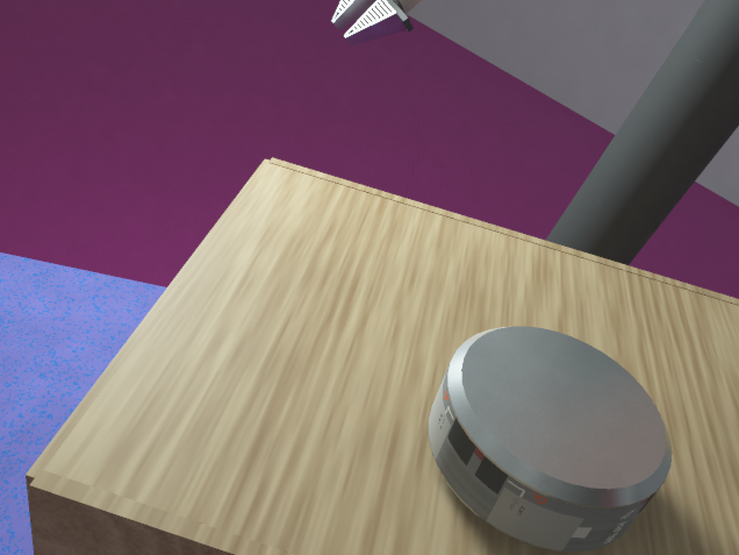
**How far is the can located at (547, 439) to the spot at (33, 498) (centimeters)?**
17.1

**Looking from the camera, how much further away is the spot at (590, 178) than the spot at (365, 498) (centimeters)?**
34.0

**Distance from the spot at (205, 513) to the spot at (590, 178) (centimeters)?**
46.0

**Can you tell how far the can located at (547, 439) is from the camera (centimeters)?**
24.1

